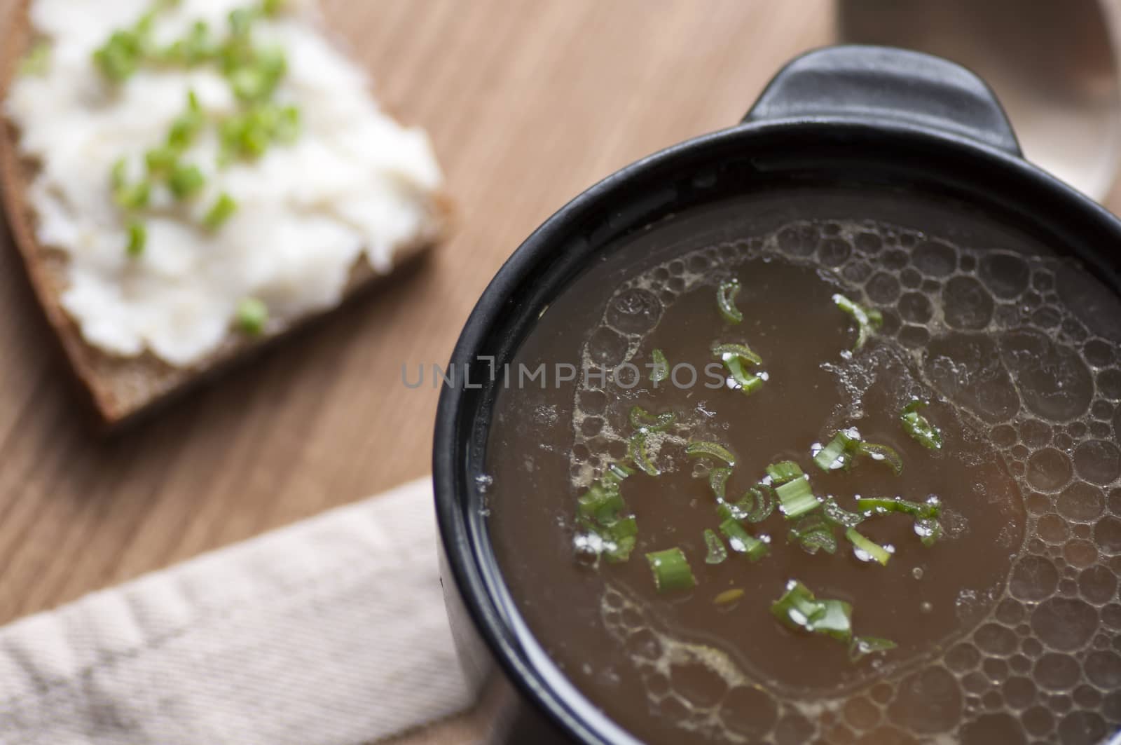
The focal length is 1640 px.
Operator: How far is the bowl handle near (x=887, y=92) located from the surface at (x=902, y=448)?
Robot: 6.3 centimeters
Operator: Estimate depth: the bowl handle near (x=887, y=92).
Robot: 28.1 centimeters
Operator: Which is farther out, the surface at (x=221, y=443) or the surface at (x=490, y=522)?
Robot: The surface at (x=221, y=443)
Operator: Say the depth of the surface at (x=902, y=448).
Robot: 26.5 centimeters
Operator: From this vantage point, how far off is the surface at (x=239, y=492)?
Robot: 36.7 centimeters
